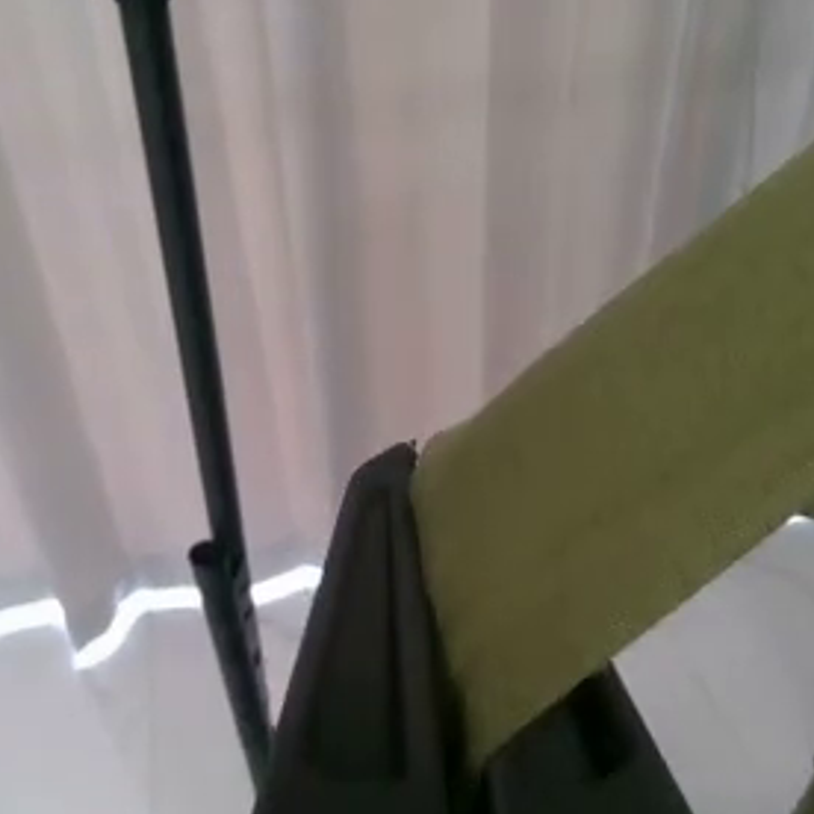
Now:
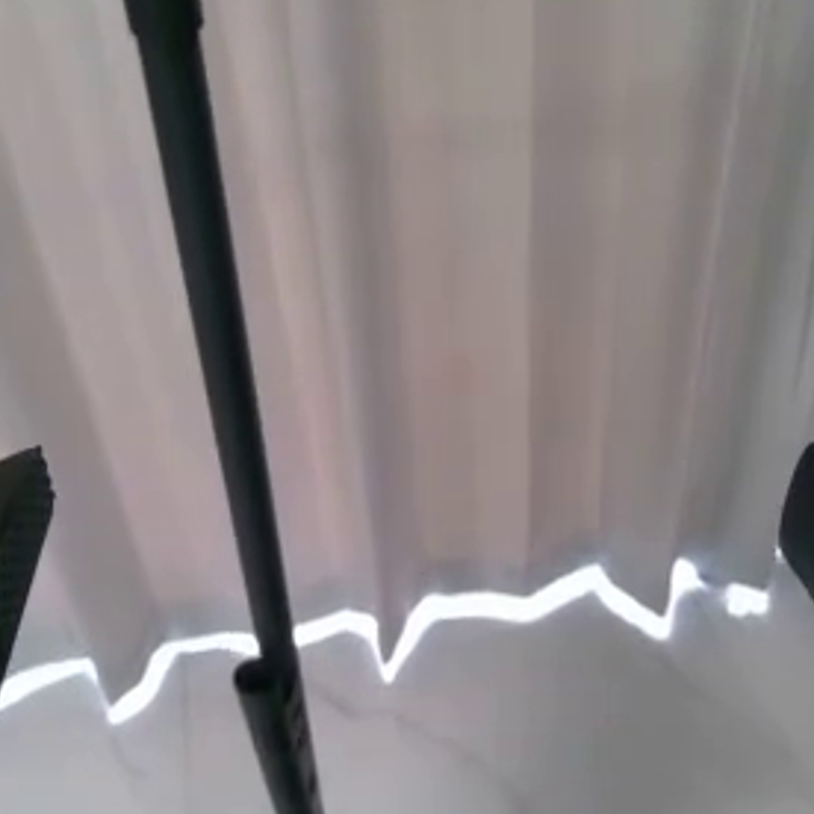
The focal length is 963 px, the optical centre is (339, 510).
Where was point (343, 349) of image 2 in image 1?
[306, 304]
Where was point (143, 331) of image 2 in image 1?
[119, 282]
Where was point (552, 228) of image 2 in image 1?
[503, 197]
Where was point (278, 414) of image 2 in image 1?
[245, 365]
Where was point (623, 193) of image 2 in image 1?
[569, 166]
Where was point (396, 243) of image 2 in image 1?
[358, 206]
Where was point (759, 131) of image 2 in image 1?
[694, 112]
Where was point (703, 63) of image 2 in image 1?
[642, 47]
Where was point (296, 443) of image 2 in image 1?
[261, 394]
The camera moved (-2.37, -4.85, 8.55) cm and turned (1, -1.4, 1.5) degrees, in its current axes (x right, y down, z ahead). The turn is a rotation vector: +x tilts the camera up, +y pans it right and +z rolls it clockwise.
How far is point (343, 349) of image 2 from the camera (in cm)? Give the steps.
Match in image 1: (306, 304)
Lens distortion: small
Corrected for the turn = (306, 304) rotated by (-1, 1.4, -1.5) degrees = (324, 322)
Disparity in y = 322 - 349 = -27 px
Pixels from centre = 322 - 510 = -188 px
Depth = (focal length * move down - pixels from centre * move ahead) / disparity = (963 * (-4.85) - (-188) * 8.55) / (-27) = (-4670.55 - (-1607.4)) / (-27) = -3063.15 / (-27) = 113.5 cm
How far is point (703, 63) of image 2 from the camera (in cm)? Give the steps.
Match in image 1: (642, 47)
Lens distortion: small
Corrected for the turn = (642, 47) rotated by (-1, 1.4, -1.5) degrees = (653, 56)
Disparity in x = 653 - 703 = -50 px
Pixels from centre = 653 - 339 = 314 px
Depth = (focal length * move right - pixels from centre * move ahead) / disparity = (963 * (-2.37) - 314 * 8.55) / (-50) = (-2282.31 - 2684.7) / (-50) = -4967.01 / (-50) = 99.3 cm
